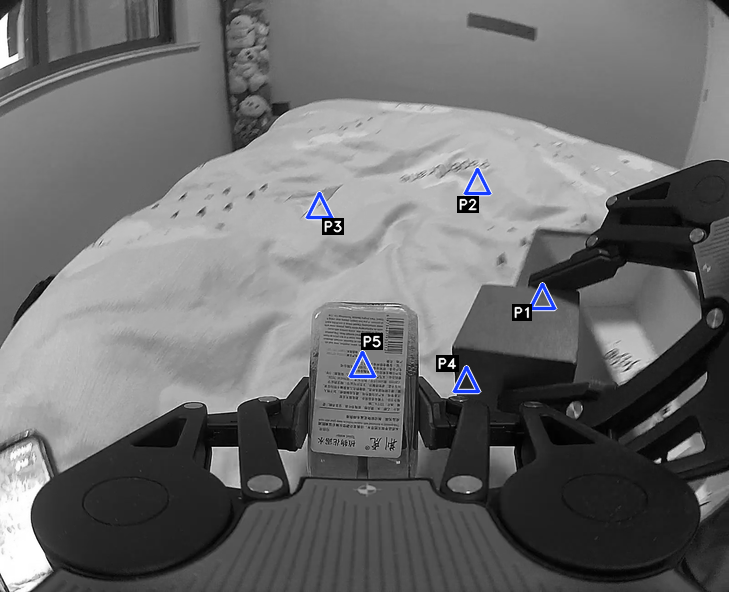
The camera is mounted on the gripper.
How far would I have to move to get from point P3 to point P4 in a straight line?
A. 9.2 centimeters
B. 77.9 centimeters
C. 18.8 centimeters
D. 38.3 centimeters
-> D.
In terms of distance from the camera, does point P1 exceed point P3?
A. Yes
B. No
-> B.
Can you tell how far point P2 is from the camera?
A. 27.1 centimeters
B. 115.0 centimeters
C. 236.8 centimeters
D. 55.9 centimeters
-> D.
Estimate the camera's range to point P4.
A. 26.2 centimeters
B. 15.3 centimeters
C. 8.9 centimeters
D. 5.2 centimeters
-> B.
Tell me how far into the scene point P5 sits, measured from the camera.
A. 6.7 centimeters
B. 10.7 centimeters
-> B.
